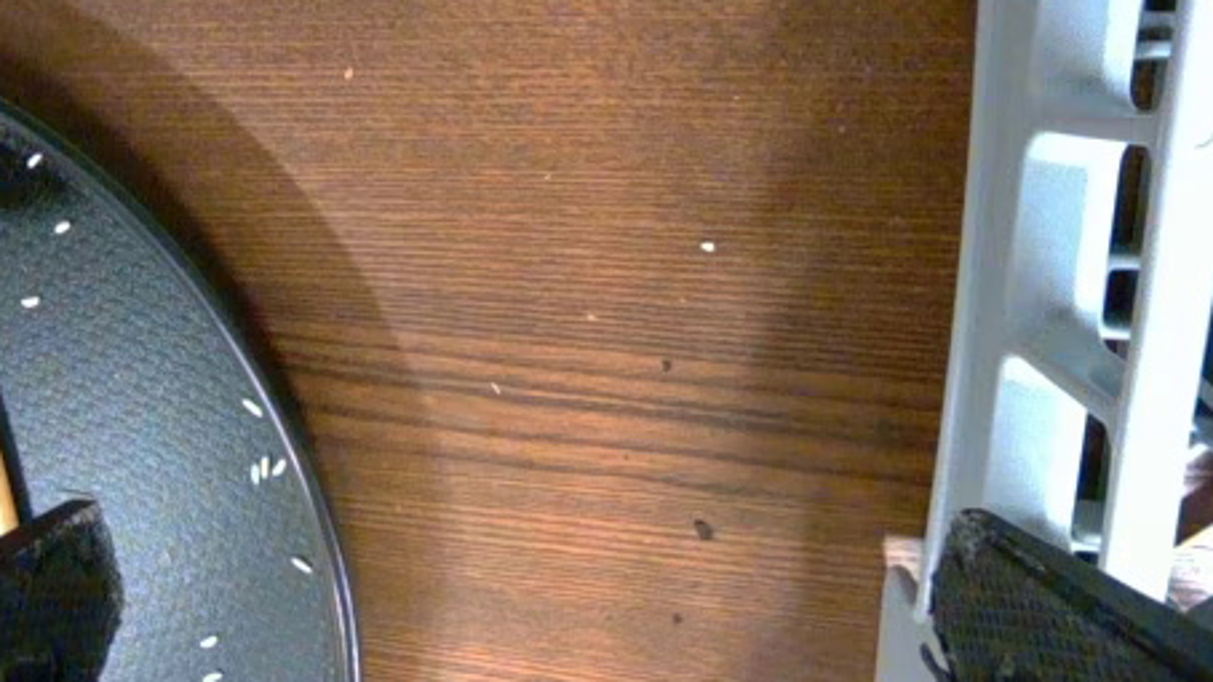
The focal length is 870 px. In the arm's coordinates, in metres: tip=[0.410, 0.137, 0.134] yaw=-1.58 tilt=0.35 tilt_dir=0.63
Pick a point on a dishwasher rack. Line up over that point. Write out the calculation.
Dishwasher rack: at (1091, 156)
Where the gripper would land: (641, 286)
Error right in the picture ≈ 0.082 m
Error up in the picture ≈ 0.040 m
Picture right, in the arm's axes = (cos(yaw), sin(yaw)) = (cos(-1.58), sin(-1.58)) = (-0.009, -1.000)
Picture up, in the arm's axes = (-sin(yaw), cos(yaw)) = (1.000, -0.009)
Move = error right · picture right + error up · picture up = 0.082 · (-0.009, -1.000) + 0.040 · (1.000, -0.009) = (0.039, -0.082) m
Goal = tip + move = (0.410, 0.137) + (0.039, -0.082) = (0.449, 0.055) m
Length of the move = √(0.039² + (-0.082)²) = 0.091 m
Already lined up (within 0.02 m)? 0.091 ≥ 0.02, so no
